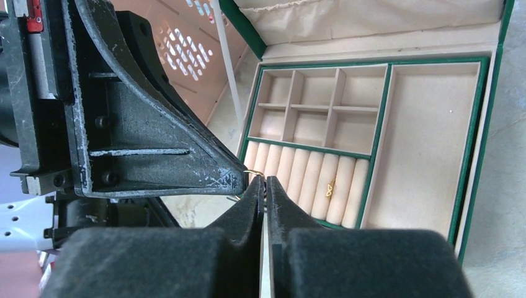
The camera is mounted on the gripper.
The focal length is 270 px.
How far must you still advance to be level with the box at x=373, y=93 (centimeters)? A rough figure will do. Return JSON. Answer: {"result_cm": 12}
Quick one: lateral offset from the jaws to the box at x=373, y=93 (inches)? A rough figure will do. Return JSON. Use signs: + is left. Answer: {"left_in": -4}
